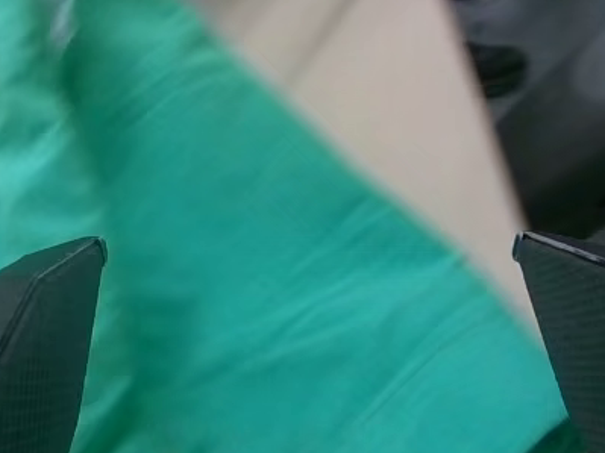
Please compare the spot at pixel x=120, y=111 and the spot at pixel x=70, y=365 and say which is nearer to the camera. spot at pixel x=70, y=365
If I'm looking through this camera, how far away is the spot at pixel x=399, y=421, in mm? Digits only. 141
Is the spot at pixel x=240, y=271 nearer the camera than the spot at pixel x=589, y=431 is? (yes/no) No
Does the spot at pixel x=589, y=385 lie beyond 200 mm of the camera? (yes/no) No
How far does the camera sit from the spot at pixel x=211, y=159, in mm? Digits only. 206
